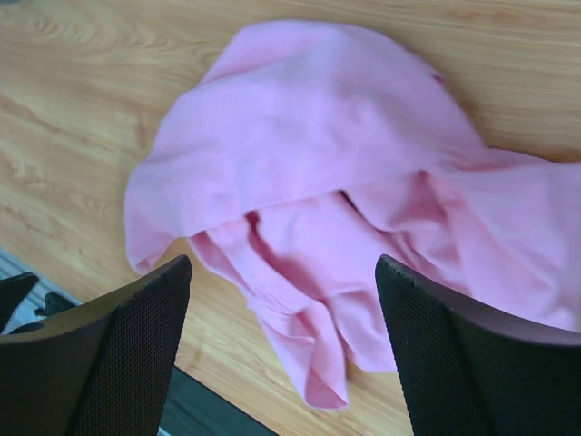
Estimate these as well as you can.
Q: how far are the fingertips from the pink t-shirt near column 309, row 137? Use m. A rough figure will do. approx. 0.11 metres
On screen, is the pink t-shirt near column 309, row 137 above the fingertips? yes
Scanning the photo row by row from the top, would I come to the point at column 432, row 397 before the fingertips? no
